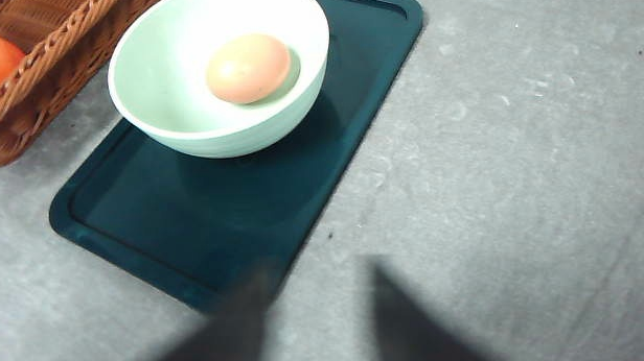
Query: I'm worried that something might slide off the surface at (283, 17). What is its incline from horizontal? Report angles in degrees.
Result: 58
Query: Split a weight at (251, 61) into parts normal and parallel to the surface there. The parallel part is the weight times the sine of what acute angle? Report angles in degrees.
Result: 19
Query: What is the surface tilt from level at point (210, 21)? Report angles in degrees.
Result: 60
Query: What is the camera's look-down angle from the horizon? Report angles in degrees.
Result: 59
